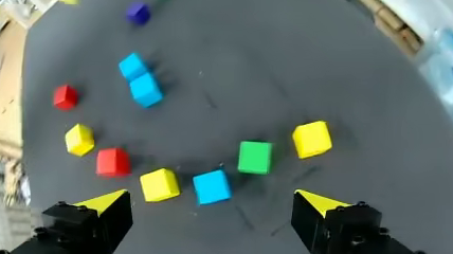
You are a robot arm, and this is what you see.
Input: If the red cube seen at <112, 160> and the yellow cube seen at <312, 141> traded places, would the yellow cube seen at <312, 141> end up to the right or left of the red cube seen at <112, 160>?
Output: Left.
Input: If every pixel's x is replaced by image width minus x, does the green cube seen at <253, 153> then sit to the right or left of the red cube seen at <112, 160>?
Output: Left.
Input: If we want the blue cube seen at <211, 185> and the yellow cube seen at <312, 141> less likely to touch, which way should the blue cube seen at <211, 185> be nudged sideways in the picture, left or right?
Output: Left.
